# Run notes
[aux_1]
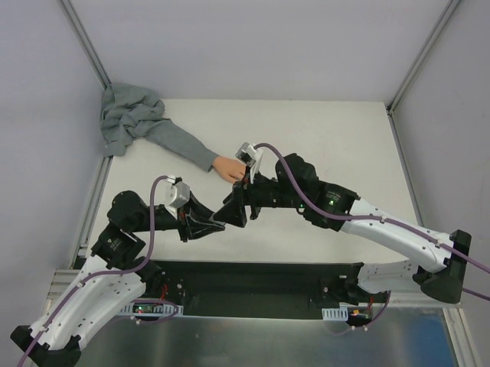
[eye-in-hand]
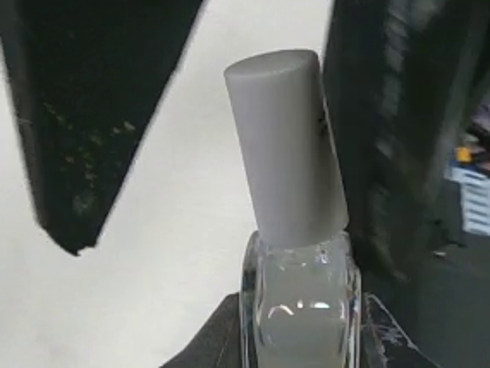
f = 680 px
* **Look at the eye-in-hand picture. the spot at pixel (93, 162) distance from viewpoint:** 141 mm
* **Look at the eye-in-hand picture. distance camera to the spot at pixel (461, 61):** 104 mm
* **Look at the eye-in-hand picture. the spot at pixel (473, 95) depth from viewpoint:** 116 mm
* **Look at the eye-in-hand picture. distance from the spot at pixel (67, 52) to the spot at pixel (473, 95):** 77 mm
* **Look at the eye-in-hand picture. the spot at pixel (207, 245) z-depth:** 494 mm
